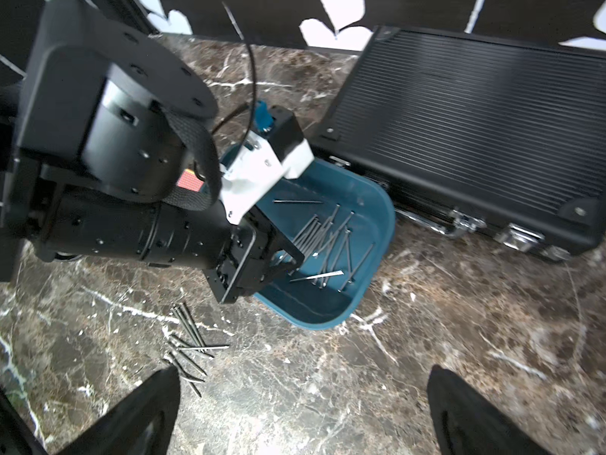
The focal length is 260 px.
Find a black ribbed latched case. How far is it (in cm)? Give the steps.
Location: (490, 128)
Endpoints: (446, 220), (506, 40)
Apparent span = √((506 - 446)² + (220 - 40)²) = 190 px
True span ≈ 20.7 cm
Depth = focal length × true span / apparent span = 260 × 20.7 / 190 = 28.3 cm
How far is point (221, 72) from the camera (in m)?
0.514
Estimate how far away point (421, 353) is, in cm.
27.4
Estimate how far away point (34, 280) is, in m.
0.463
